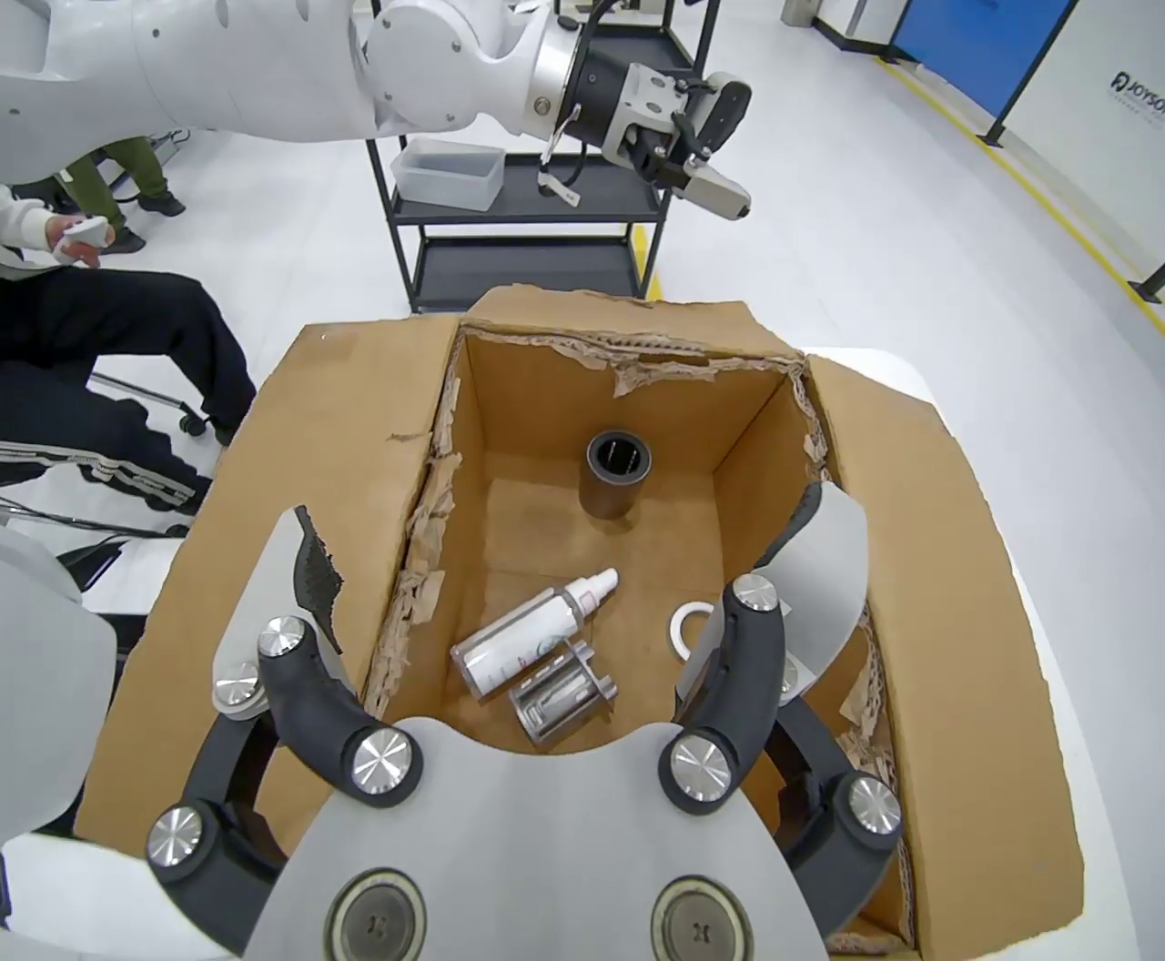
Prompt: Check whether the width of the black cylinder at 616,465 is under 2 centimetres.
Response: no

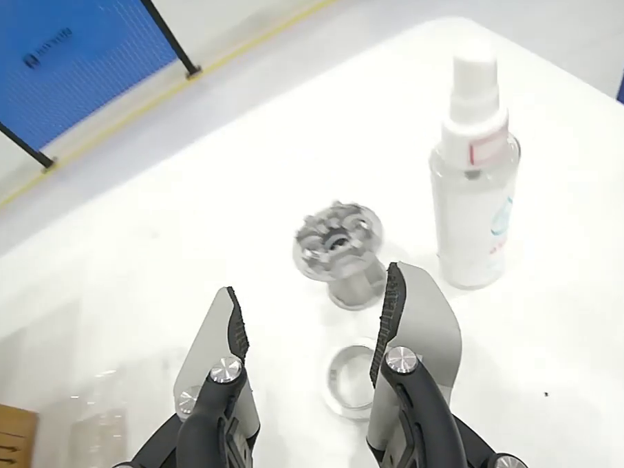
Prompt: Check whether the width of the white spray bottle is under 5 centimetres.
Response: yes

